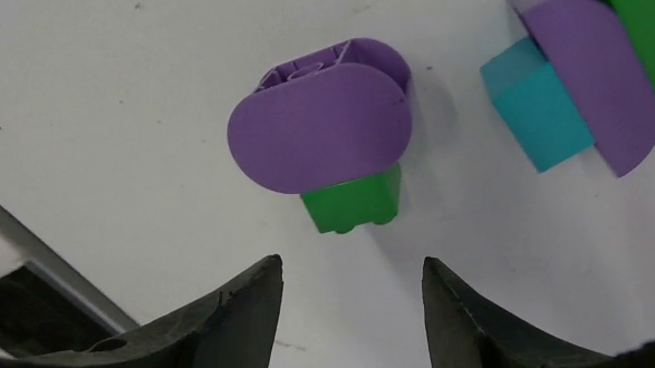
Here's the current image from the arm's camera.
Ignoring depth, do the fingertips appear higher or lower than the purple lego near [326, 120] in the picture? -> Lower.
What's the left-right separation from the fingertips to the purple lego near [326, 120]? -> 0.7cm to the left.
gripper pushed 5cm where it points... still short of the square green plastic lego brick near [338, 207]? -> No.
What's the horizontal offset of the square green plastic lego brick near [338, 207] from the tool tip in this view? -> 0.5cm to the left.
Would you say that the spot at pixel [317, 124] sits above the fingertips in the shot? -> Yes.
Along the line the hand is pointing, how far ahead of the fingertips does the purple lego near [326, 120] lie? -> Roughly 3.0cm.
